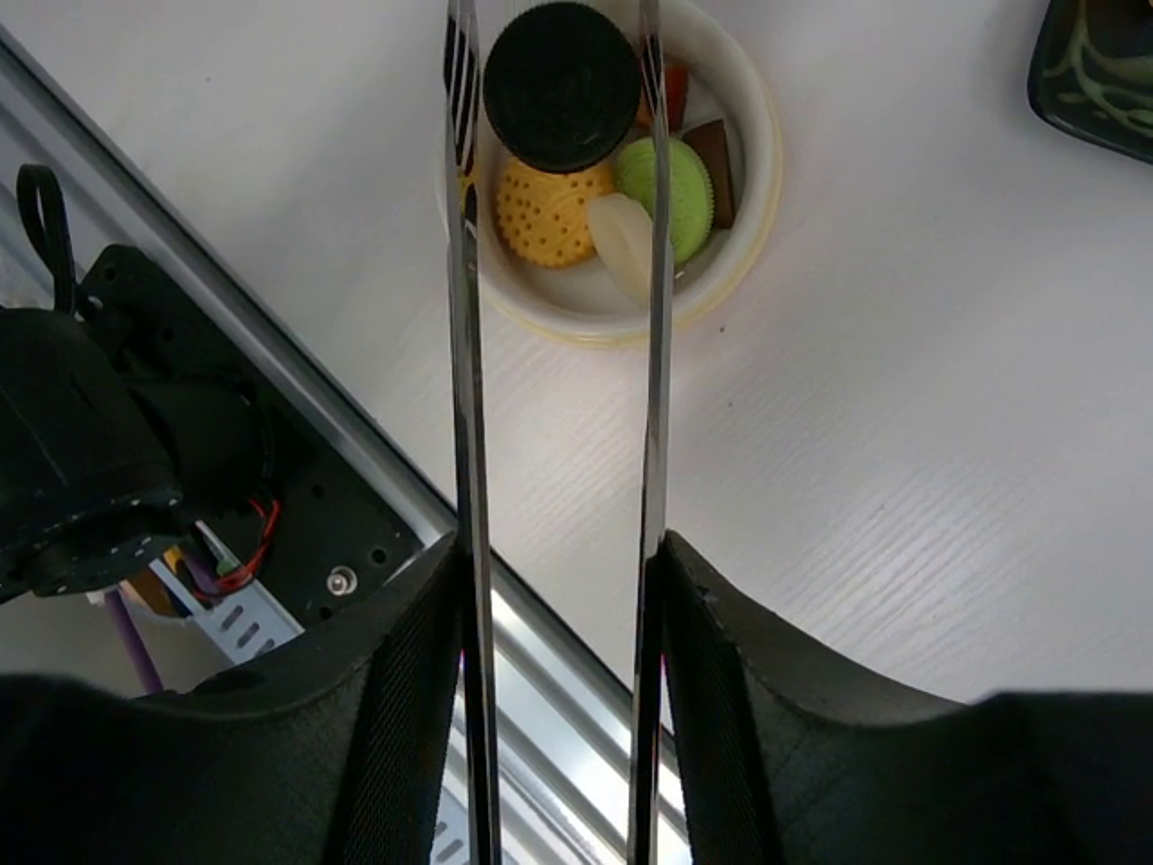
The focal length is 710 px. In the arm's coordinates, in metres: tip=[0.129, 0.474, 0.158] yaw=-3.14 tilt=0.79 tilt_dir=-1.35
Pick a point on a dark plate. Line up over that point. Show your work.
Dark plate: pixel (1090, 76)
Spot straight below the gripper: (637, 452)
Offset right in the picture ≈ 0.145 m
Offset up in the picture ≈ 0.128 m
Picture right, in the arm's axes = (cos(yaw), sin(yaw)) = (cos(-3.14), sin(-3.14)) = (-1.000, -0.002)
Picture up, in the arm's axes = (-sin(yaw), cos(yaw)) = (0.002, -1.000)
Move = offset right × picture right + offset up × picture up = 0.145 × (-1.000, -0.002) + 0.128 × (0.002, -1.000) = (-0.145, -0.128) m
Goal = tip + move = (0.129, 0.474) + (-0.145, -0.128) = (-0.016, 0.346) m
Length of the move = √((-0.145)² + (-0.128)²) = 0.193 m
Lined up before moving (within 0.02 m)? 0.193 ≥ 0.02, so no
